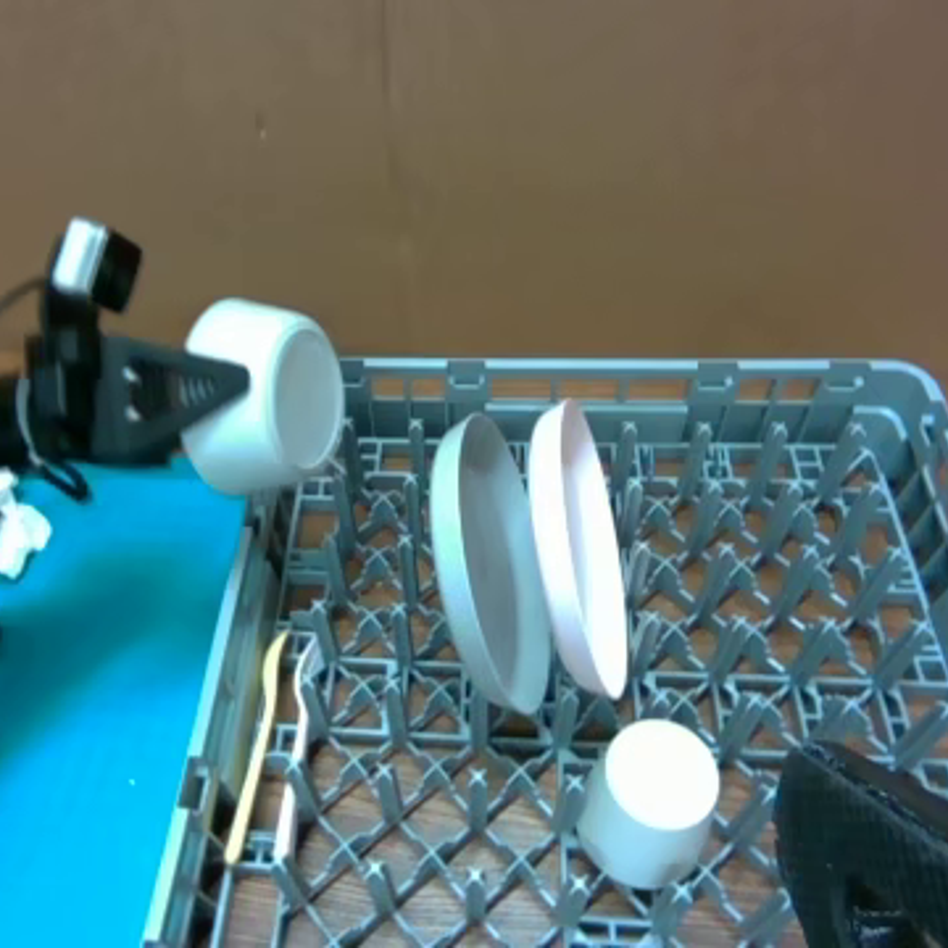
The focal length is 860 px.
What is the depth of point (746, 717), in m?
0.54
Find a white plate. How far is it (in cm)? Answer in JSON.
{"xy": [491, 554], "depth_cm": 54.5}
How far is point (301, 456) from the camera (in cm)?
47.6
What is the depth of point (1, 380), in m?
0.45
